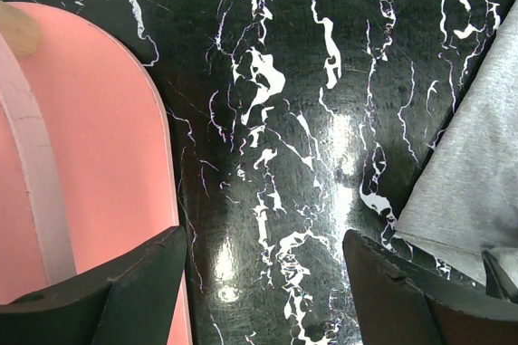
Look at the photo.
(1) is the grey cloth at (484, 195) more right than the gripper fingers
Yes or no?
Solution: Yes.
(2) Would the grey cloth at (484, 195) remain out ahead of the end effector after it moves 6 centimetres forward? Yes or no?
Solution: Yes.
